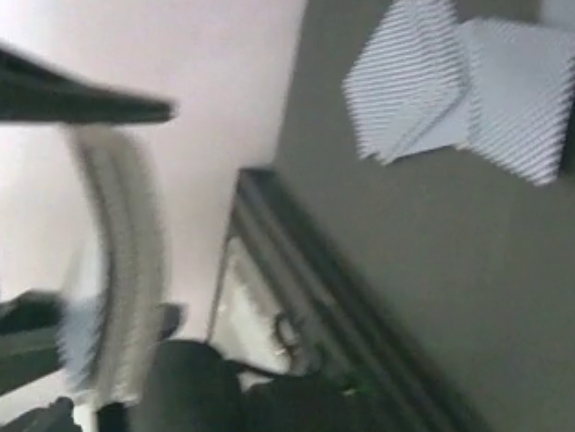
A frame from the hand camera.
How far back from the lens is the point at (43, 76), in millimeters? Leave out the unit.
222
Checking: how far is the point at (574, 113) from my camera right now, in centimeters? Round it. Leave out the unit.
29
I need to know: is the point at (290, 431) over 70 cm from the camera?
No.
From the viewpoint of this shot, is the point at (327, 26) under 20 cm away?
No.
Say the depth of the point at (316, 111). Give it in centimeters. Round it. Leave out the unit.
54
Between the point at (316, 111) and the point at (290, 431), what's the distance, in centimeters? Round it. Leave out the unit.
24
